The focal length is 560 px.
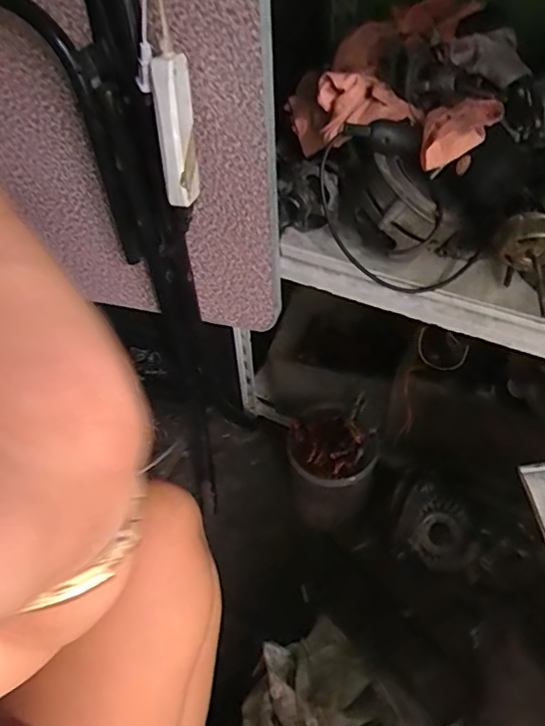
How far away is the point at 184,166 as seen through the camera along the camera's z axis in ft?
1.80

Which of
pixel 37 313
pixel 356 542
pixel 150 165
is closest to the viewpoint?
pixel 37 313

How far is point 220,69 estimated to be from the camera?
0.53 meters

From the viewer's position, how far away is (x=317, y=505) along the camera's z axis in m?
0.92

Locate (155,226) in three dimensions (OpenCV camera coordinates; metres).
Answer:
(-0.132, -0.154, 0.636)

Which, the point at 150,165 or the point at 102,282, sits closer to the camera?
the point at 150,165

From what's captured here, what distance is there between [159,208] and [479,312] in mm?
385

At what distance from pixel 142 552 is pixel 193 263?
375 mm

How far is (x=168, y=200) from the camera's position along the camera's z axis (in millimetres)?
580

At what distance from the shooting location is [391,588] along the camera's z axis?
0.84 m

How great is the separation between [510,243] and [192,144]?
0.36 meters

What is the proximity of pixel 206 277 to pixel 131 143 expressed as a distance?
0.633 feet

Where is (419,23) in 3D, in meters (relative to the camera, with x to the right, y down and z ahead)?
(0.208, -0.480, 0.796)

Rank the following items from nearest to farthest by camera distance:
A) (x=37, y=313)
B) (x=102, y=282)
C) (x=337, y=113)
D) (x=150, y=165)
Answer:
(x=37, y=313), (x=150, y=165), (x=337, y=113), (x=102, y=282)

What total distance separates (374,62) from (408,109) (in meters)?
0.11

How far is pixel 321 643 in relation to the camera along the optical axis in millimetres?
763

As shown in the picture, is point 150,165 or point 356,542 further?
point 356,542

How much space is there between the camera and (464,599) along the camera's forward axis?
31.61 inches

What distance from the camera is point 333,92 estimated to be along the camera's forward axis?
0.69m

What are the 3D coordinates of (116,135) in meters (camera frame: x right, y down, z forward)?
(-0.159, -0.233, 0.576)

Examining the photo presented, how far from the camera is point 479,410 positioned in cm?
80.8

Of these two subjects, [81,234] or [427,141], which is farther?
[81,234]

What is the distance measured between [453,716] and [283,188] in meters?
0.73
